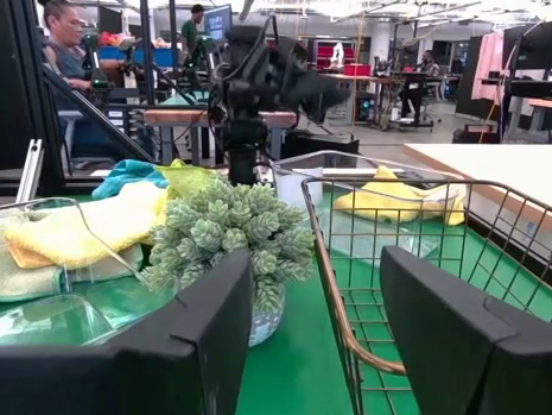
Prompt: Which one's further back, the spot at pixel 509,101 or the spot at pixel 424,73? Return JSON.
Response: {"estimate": "spot at pixel 424,73"}

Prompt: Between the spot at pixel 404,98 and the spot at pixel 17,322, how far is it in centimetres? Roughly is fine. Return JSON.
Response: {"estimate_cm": 524}

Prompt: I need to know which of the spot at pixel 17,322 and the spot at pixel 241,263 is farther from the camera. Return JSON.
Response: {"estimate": "spot at pixel 17,322"}

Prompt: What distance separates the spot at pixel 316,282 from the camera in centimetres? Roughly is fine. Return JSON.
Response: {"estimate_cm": 44}

